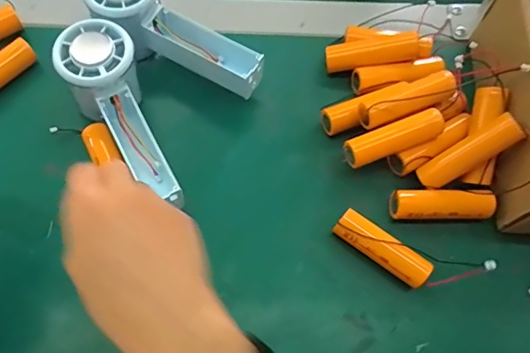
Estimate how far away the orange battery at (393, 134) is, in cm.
34.3
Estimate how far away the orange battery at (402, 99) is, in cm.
35.2
